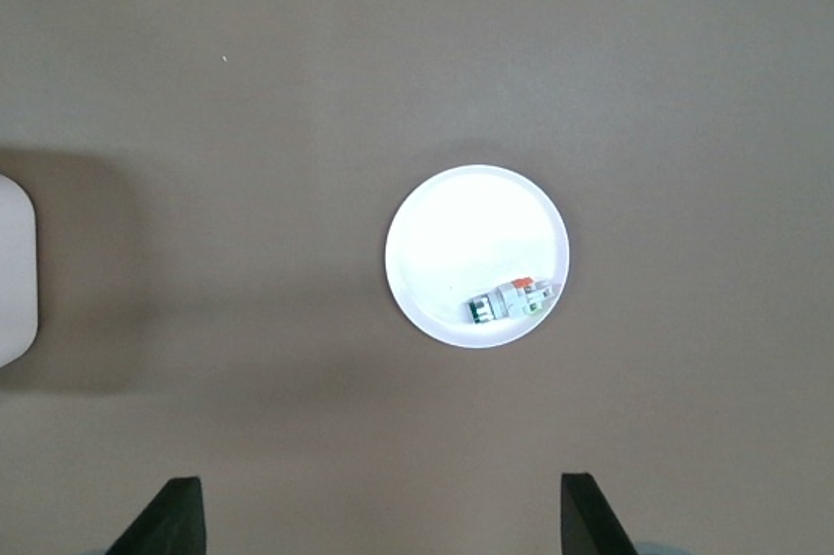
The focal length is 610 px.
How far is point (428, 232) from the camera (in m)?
0.616
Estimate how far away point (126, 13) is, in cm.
59.5
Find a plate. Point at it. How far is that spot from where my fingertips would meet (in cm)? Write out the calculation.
Where the fingertips would meet: pixel (382, 486), depth ~ 16.4 cm
Plate: pixel (475, 228), depth ~ 61.6 cm
Ahead = object depth - fingertip depth = 61.6 - 16.4 = 45.2 cm
Right of the fingertips ~ 6.5 cm
Down from the fingertips ~ -9.8 cm
Total distance = sqrt(ahead**2 + right**2 + down**2) = sqrt(45.2**2 + 6.5**2 + (-9.8)**2) = 46.7 cm
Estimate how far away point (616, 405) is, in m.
0.648
